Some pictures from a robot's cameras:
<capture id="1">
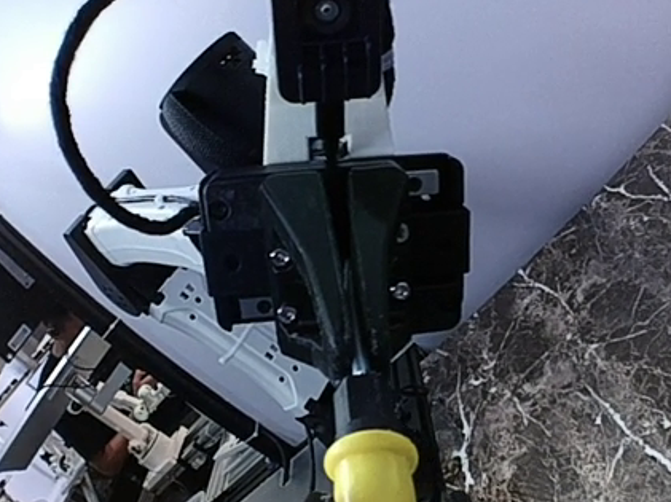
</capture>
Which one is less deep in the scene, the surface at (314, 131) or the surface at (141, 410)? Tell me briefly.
The closer one is the surface at (314, 131).
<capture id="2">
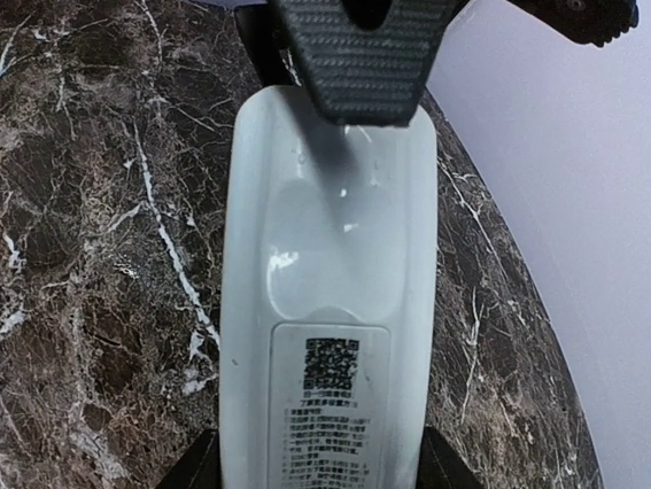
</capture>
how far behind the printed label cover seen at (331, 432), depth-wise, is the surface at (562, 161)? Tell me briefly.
The gap is 17.7 in.
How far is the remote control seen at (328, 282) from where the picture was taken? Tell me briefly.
Its depth is about 3.1 in.
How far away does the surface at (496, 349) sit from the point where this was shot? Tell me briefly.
Approximately 16.3 in.
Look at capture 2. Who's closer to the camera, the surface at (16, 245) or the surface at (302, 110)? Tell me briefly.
The surface at (302, 110) is closer to the camera.
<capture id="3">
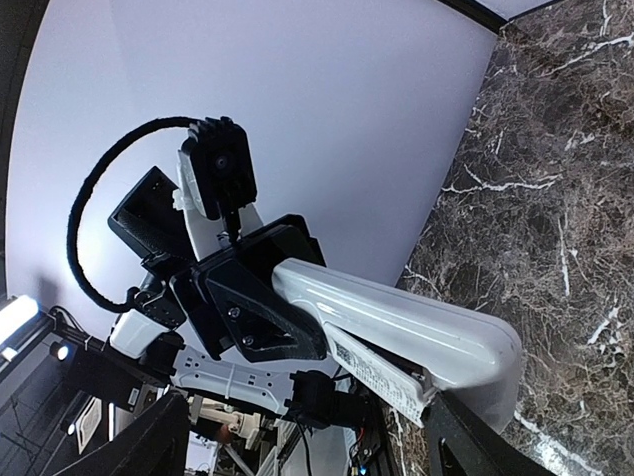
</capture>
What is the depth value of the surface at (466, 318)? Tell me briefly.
That's 3.6 in.
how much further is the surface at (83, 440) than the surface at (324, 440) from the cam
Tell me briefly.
Estimated 109.9 in.
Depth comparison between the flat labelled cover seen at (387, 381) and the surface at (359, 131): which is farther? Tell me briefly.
The surface at (359, 131) is more distant.
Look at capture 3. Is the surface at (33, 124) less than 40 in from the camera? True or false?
True
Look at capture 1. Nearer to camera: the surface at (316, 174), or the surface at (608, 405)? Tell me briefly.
It looks like the surface at (316, 174) is nearer.
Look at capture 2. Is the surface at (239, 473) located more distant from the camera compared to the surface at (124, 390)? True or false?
False
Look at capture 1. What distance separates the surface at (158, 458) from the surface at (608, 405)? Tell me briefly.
Just about 47.8 in.
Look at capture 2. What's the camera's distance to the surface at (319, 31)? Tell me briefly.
Around 2.3 in.
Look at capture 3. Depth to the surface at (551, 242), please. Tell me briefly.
Somewhere near 11.8 in.
